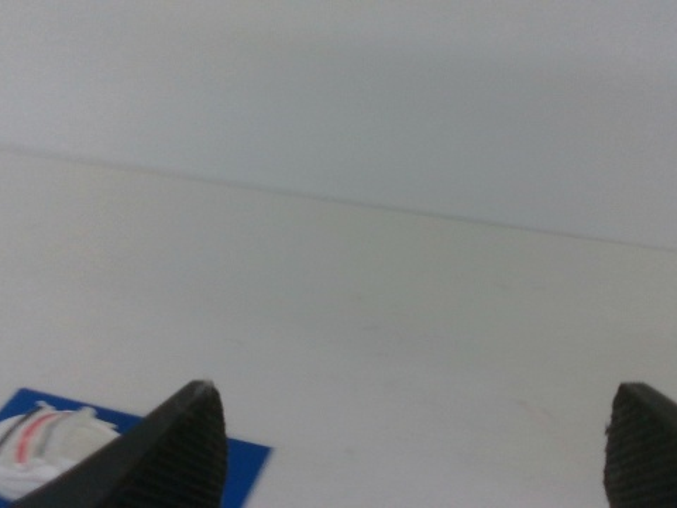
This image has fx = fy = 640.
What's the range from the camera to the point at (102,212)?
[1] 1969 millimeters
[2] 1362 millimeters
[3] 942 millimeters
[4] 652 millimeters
4
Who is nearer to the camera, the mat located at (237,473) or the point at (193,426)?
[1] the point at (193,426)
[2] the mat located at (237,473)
1
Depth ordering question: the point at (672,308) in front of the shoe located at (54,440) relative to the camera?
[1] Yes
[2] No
2
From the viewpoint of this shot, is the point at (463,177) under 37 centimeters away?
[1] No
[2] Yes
1
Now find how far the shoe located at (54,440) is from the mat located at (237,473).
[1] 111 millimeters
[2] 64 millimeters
1
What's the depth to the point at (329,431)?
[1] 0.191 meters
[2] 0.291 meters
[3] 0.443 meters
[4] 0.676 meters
3
